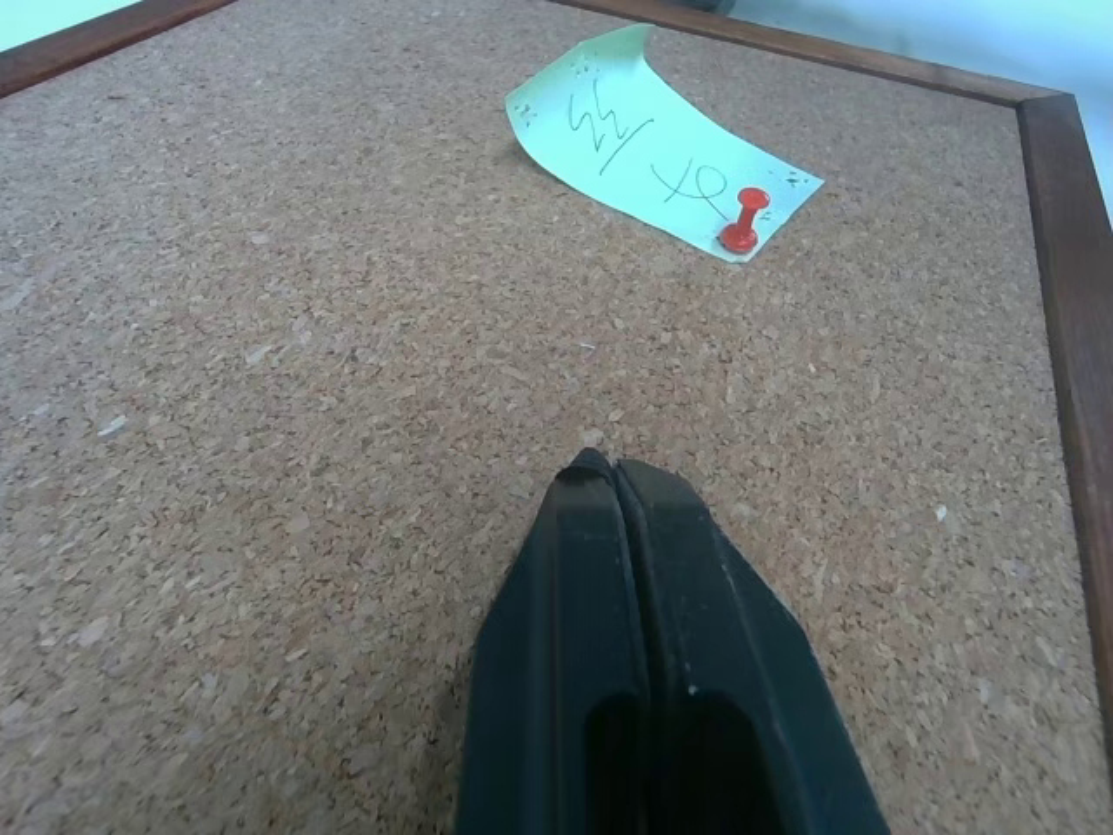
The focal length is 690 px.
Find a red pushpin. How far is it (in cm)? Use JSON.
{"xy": [746, 223], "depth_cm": 15.3}
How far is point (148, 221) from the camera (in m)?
0.144
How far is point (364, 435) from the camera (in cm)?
11.1
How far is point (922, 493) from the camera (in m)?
0.114
